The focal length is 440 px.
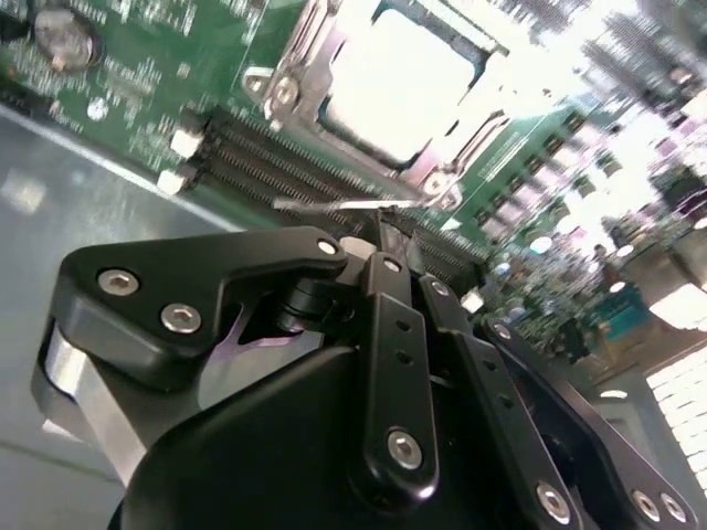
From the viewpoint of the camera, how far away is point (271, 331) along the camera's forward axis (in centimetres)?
10.9

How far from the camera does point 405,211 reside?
7.81 inches

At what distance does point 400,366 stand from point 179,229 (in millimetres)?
141

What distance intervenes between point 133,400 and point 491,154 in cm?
15.6

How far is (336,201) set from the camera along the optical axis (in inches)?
7.73

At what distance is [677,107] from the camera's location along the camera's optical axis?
149mm

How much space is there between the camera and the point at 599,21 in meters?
0.142

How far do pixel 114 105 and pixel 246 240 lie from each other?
0.123m

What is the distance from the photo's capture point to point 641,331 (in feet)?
0.685

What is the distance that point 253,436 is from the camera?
0.062 meters

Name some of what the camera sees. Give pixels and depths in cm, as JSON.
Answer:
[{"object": "thin locking lever", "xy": [326, 205], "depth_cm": 19.8}, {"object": "closed cpu cover", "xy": [289, 83], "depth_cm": 16.1}]

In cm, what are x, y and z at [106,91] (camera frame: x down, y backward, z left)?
(-7.0, -17.5, 10.0)

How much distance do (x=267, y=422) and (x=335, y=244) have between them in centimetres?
6.0

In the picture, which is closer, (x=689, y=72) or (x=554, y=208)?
(x=689, y=72)

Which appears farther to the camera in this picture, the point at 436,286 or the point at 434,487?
the point at 436,286

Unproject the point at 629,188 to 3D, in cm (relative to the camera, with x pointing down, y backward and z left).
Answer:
(-3.1, -18.0, -11.5)

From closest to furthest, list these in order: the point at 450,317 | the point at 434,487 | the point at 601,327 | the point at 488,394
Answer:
the point at 434,487
the point at 488,394
the point at 450,317
the point at 601,327

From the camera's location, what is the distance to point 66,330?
6.9 cm
